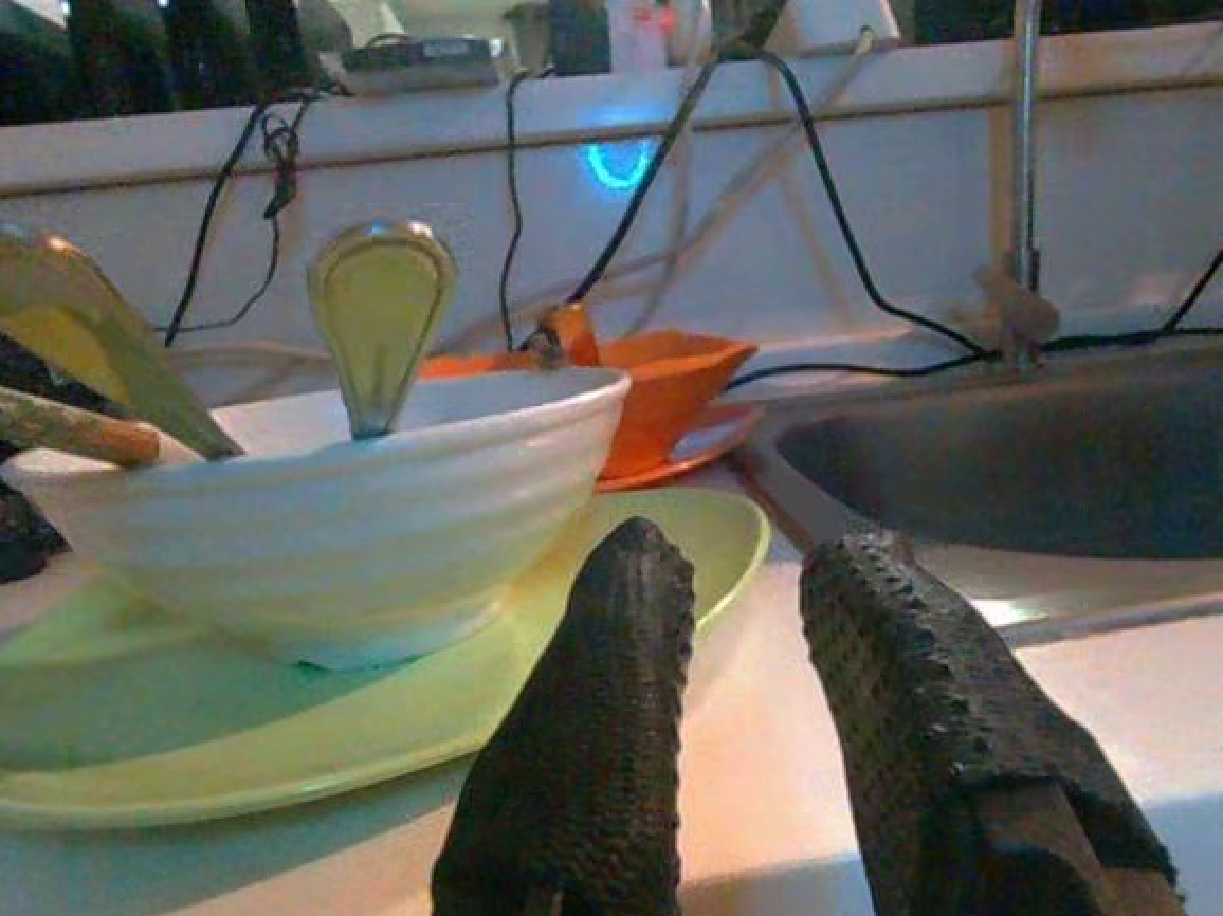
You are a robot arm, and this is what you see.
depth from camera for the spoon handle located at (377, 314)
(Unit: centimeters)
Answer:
about 18.1 cm
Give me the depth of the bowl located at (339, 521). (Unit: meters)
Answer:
about 0.183 m
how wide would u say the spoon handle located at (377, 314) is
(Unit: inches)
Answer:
about 1.1 in
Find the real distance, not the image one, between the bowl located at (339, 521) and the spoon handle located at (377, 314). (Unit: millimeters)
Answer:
about 45 mm
